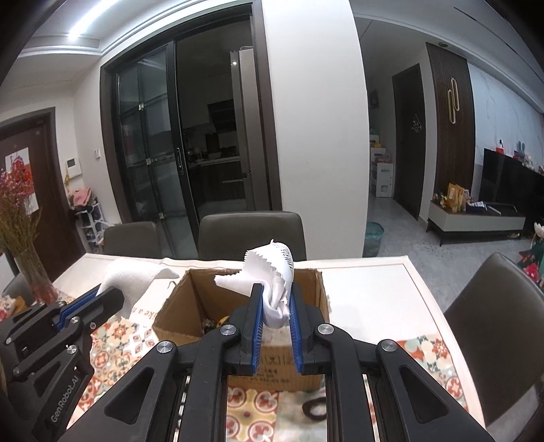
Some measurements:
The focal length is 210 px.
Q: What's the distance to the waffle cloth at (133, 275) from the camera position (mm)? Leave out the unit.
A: 126
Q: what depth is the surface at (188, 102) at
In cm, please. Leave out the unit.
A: 290.2
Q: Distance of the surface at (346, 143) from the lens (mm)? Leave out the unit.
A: 1168
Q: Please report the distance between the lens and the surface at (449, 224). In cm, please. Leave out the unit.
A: 161.0
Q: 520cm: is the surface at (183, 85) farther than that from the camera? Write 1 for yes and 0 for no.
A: 0
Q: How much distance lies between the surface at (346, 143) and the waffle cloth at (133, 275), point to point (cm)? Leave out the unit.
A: 131.9
